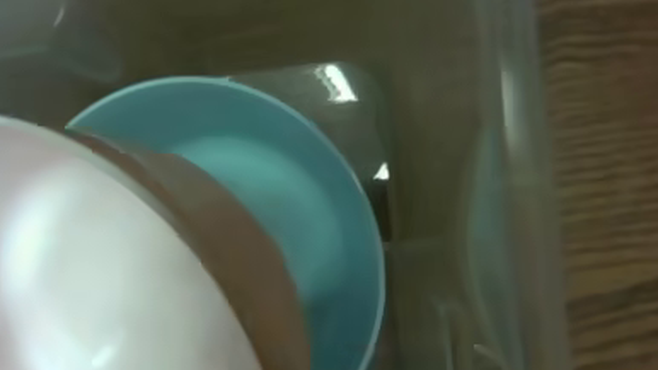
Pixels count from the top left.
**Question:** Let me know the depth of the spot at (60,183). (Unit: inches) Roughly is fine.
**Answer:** 5 inches.

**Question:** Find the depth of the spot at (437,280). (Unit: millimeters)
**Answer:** 224 millimeters.

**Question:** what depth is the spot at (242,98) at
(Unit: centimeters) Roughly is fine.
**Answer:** 16 centimeters.

